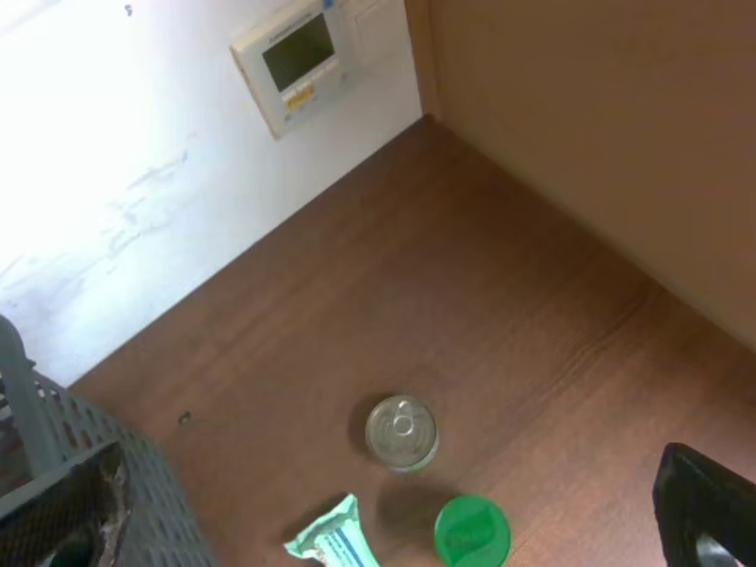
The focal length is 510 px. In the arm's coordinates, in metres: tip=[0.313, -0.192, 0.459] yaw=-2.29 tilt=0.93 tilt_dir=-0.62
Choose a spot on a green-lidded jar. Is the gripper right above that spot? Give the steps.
Green-lidded jar: pixel (473, 541)
Going straight down, the gripper lands at: (462, 538)
Error right in the image ≈ 0.009 m
Error up in the image ≈ -0.001 m
Image right, in the arm's axes = (cos(yaw), sin(yaw)) = (cos(-2.29), sin(-2.29)) = (-0.659, -0.752)
Image up, in the arm's axes = (-sin(yaw), cos(yaw)) = (0.752, -0.659)
Move = error right * image right + error up * image up = 0.009 * (-0.659, -0.752) + (-0.001) * (0.752, -0.659) = (-0.007, -0.006) m
Target = tip + move = (0.313, -0.192) + (-0.007, -0.006) = (0.306, -0.198) m
Length of the move = sqrt((-0.007)^2 + (-0.006)^2) = 0.009 m
Lined up (within 0.02 m)? 0.009 < 0.02, so yes
